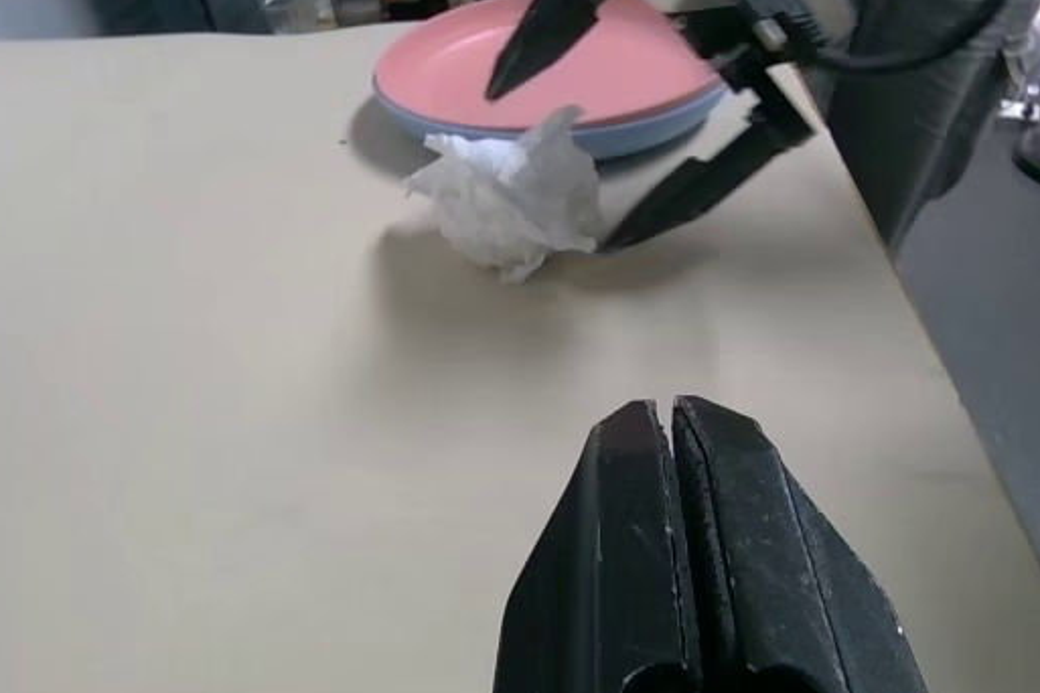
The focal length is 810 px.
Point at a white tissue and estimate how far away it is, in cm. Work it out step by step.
Location: (515, 203)
Endpoints: (437, 216), (596, 183)
Span in the image = √((596 - 437)² + (216 - 183)²) = 162 px
Physical span ≈ 6.2 cm
Distance from the camera = focal length × physical span / span in the image = 810 × 6.2 / 162 = 31.0 cm
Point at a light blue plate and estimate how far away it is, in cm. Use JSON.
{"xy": [615, 146], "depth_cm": 36.6}
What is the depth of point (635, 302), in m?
0.297
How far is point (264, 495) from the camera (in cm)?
22.9
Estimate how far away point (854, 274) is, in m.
0.308
